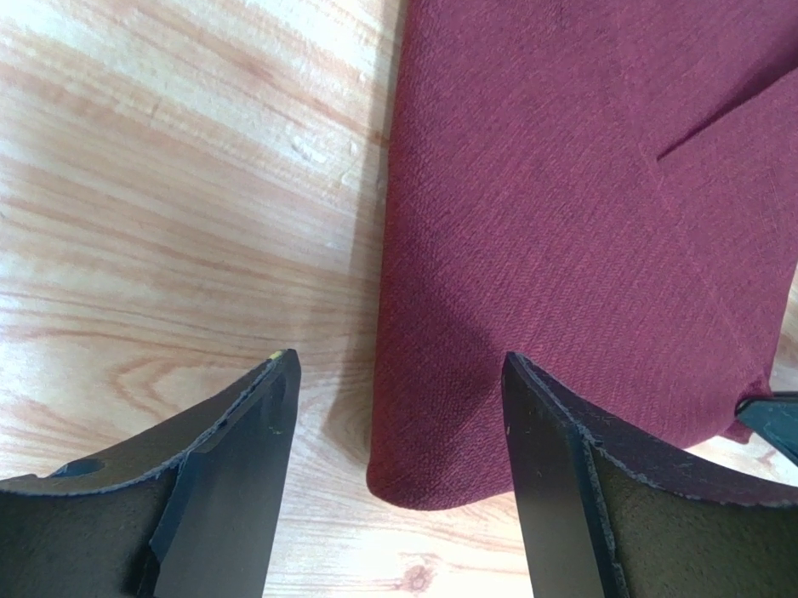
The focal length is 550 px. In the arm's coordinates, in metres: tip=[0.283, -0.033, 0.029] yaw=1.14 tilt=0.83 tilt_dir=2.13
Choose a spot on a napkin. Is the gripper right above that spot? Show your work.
Napkin: pixel (605, 215)
Where the gripper would land: (378, 355)
Gap right in the picture: about 0.094 m
Gap up in the picture: about 0.038 m
Picture right, in the arm's axes = (cos(yaw), sin(yaw)) = (cos(1.14), sin(1.14)) = (0.418, 0.909)
Picture up, in the arm's axes = (-sin(yaw), cos(yaw)) = (-0.909, 0.418)
Move = gap right * picture right + gap up * picture up = 0.094 * (0.418, 0.909) + 0.038 * (-0.909, 0.418) = (0.005, 0.101) m
Target = tip + move = (0.283, -0.033) + (0.005, 0.101) = (0.288, 0.068) m
Distance to move = sqrt(0.005^2 + 0.101^2) = 0.101 m
Lined up (within 0.02 m)? 0.101 >= 0.02, so no
